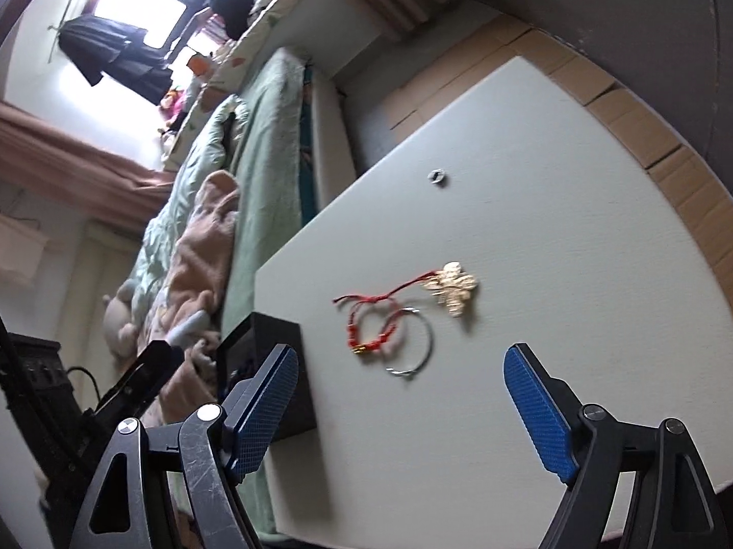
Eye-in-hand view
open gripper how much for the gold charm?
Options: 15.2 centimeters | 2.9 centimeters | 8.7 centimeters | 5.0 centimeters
2.9 centimeters
